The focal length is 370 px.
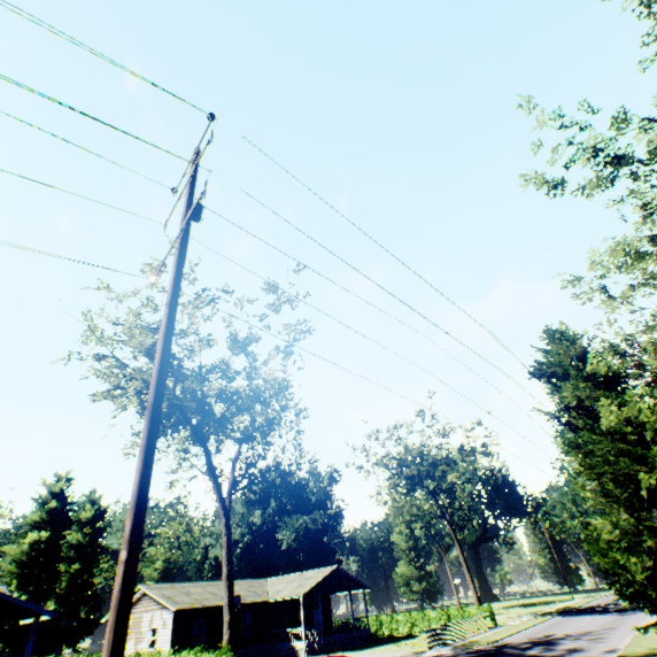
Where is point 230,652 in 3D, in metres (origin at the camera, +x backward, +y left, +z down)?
(-15.86, 4.48, 14.72)

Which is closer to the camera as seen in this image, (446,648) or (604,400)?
(604,400)

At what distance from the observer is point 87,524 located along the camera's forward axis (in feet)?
192

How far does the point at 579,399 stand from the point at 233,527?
50311mm

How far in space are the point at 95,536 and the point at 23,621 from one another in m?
48.8

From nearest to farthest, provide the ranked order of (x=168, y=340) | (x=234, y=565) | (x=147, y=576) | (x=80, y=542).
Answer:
(x=168, y=340), (x=234, y=565), (x=80, y=542), (x=147, y=576)

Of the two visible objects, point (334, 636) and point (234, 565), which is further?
point (234, 565)

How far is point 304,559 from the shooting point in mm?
55834

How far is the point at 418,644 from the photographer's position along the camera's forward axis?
98.1 feet

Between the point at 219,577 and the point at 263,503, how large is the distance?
4010 centimetres

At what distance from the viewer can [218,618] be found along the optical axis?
3104 centimetres

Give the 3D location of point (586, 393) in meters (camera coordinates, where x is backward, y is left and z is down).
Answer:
(-20.43, -13.99, 3.61)

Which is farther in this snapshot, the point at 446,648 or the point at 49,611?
the point at 446,648

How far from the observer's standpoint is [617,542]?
57.2 feet

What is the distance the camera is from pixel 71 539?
171ft

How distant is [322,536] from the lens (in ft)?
179

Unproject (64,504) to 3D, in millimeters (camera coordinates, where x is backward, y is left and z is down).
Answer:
(-52519, 39599, 26525)

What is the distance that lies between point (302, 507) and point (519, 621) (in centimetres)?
3174

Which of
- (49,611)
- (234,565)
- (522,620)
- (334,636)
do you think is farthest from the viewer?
(234,565)

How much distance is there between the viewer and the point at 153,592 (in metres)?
30.5

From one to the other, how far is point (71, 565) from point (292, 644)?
4550 centimetres

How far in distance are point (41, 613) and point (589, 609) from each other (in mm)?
53936

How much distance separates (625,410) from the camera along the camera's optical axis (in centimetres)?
1900
